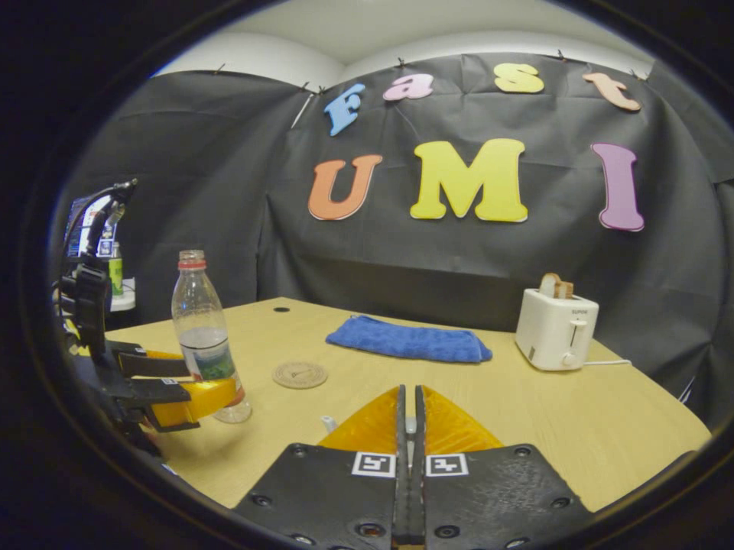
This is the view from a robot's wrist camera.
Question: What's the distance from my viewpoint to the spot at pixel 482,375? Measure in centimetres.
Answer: The spot at pixel 482,375 sits about 38 cm away.

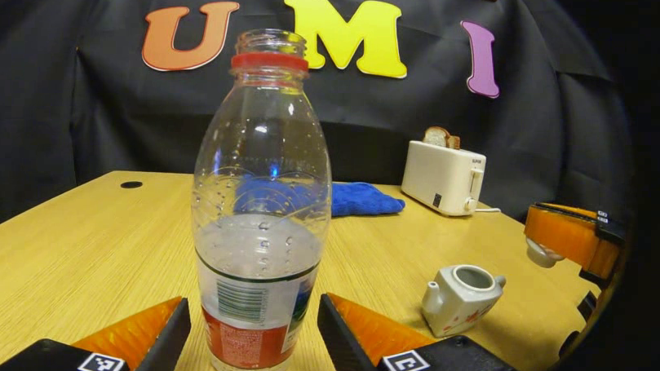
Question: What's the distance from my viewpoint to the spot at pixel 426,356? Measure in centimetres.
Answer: The spot at pixel 426,356 sits about 7 cm away.

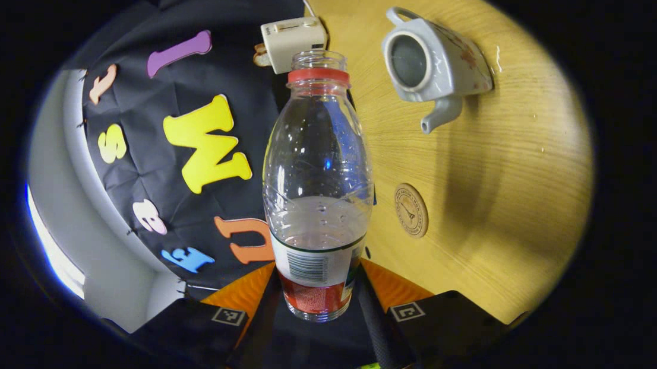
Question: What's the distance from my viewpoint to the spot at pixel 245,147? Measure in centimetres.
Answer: The spot at pixel 245,147 sits about 59 cm away.

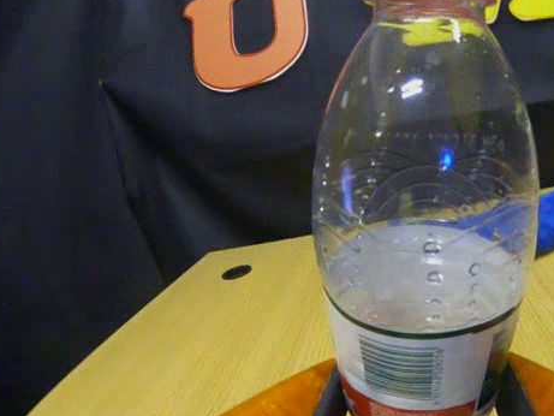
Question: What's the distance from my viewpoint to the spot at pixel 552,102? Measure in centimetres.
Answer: The spot at pixel 552,102 sits about 47 cm away.

